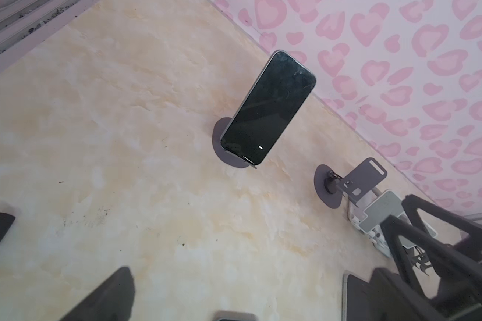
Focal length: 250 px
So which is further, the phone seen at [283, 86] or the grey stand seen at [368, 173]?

The grey stand is the farther one.

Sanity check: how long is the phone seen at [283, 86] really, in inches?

That's around 5.6 inches.

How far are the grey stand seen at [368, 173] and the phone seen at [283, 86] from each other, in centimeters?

Just about 24.3 centimeters.

